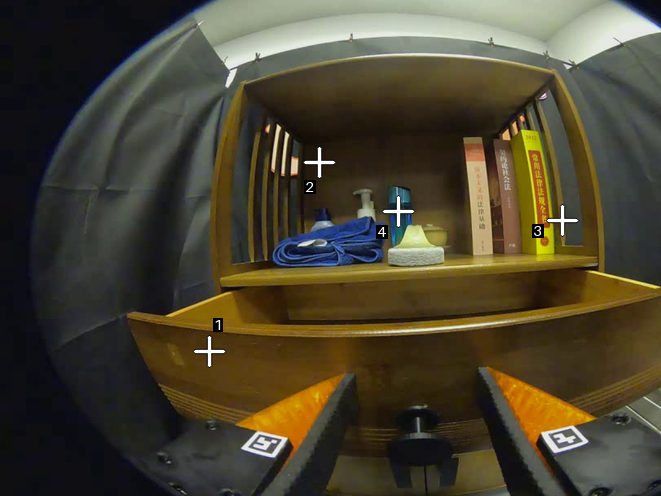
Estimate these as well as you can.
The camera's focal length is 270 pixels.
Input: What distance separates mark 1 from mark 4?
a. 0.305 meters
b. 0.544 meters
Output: b.
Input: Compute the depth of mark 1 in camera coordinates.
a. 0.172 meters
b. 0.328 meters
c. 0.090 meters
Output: a.
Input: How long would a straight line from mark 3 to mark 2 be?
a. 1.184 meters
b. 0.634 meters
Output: b.
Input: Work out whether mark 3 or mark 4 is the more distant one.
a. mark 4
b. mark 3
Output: a.
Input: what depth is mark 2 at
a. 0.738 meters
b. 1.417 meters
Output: a.
